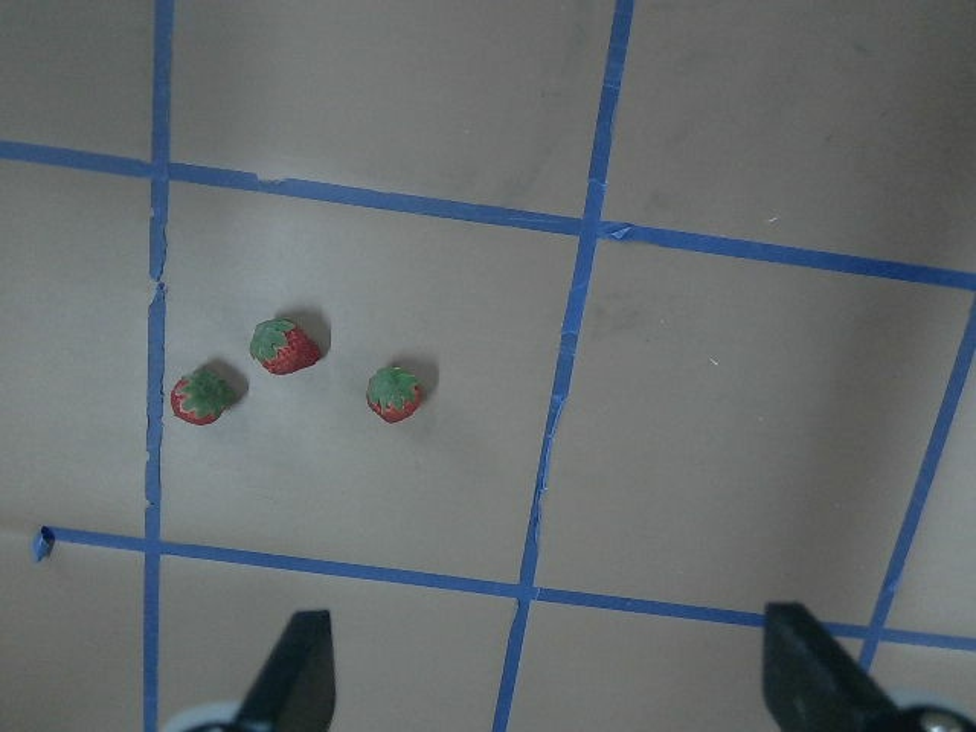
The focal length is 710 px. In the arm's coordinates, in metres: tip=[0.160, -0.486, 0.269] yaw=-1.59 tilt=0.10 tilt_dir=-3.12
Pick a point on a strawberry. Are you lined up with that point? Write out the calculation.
Strawberry: at (282, 346)
Going straight down, the gripper lands at: (512, 375)
Error right in the image ≈ -0.127 m
Error up in the image ≈ 0.026 m
Image right, in the arm's axes = (cos(yaw), sin(yaw)) = (cos(-1.59), sin(-1.59)) = (-0.019, -1.000)
Image up, in the arm's axes = (-sin(yaw), cos(yaw)) = (1.000, -0.019)
Move = error right × image right + error up × image up = -0.127 × (-0.019, -1.000) + 0.026 × (1.000, -0.019) = (0.028, 0.127) m
New position = tip + move = (0.160, -0.486) + (0.028, 0.127) = (0.188, -0.359) m
Length of the move = √(0.028² + 0.127²) = 0.130 m
Lined up (within 0.02 m)? 0.130 ≥ 0.02, so no
